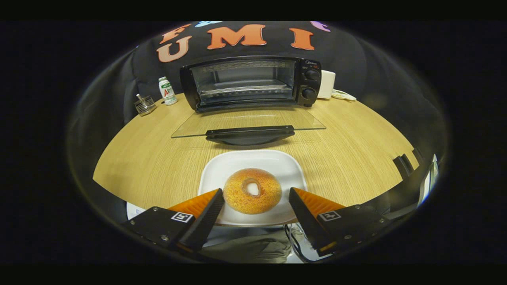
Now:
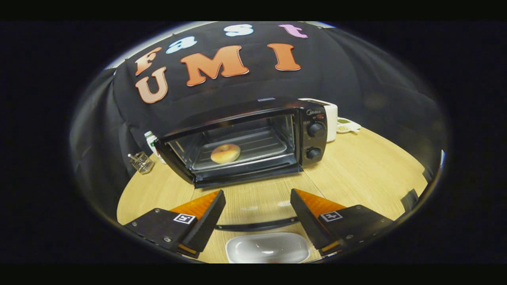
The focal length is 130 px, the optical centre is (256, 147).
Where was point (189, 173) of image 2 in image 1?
[197, 96]
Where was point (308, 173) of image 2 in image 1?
[302, 112]
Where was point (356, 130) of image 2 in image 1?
[350, 99]
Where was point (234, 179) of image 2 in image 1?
[235, 104]
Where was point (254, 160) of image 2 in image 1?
[258, 90]
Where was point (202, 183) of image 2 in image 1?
[204, 107]
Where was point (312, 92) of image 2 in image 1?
hidden
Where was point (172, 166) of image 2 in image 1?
[185, 88]
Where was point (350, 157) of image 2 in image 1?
[341, 113]
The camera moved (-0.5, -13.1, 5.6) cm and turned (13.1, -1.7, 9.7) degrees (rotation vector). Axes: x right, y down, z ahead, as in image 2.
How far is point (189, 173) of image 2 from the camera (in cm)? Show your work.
Match in image 1: (197, 96)
Lens distortion: too large to triangulate
Depth by eye ≈ 29.1 cm
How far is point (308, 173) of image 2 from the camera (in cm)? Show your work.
Match in image 1: (302, 112)
Lens distortion: too large to triangulate
Depth by eye ≈ 30.4 cm
